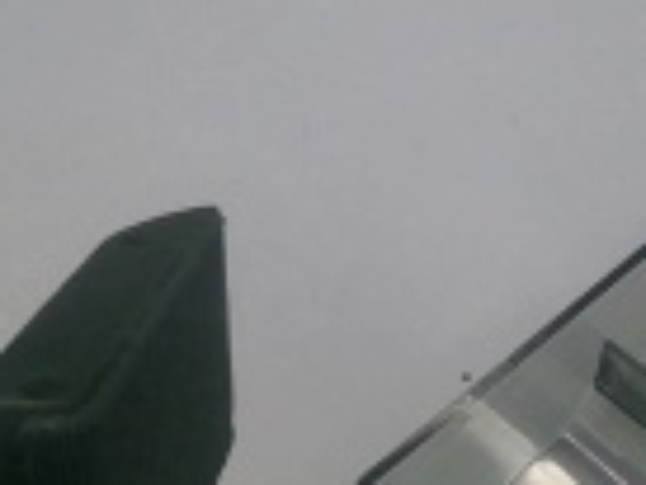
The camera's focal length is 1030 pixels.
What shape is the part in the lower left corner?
A wedge with a blunt, angled tip

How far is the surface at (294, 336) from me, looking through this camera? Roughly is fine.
Around 23 cm

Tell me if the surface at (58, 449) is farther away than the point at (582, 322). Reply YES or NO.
NO

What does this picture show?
It is a blurry close view of a mostly bare, pale grey surface, with a dark angular object at the lower left and part of a shiny grey one at the lower right.

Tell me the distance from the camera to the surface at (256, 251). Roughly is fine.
Around 25 cm

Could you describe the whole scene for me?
A plain, pale grey surface fills most of the view. A dark greenish-black object with a blunt, angled tip comes in from the lower left, and a shiny grey object with a dark straight edge fills the lower right corner. The picture is rather blurry.

